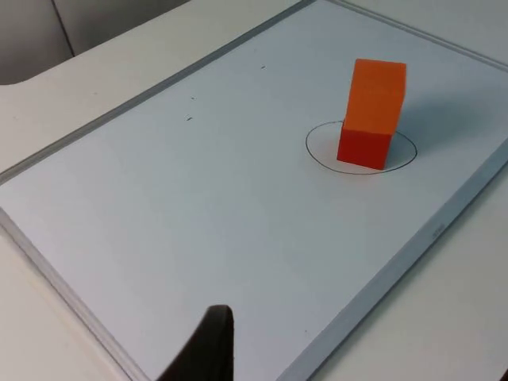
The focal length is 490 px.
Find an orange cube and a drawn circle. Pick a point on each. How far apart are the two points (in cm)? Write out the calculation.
Orange cube: at (378, 85), depth ≈ 46.9 cm
Drawn circle: at (321, 140), depth ≈ 55.9 cm
Difference across the image ≈ 5.9 cm
Depth difference = 55.9 − 46.9 = 9.0 cm
Distance = √(difference across the image² + depth difference²) = √(5.9² + 9.0²) = 10.8 cm
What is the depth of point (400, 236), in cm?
46.9
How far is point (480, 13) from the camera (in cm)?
74.1
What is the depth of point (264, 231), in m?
0.479
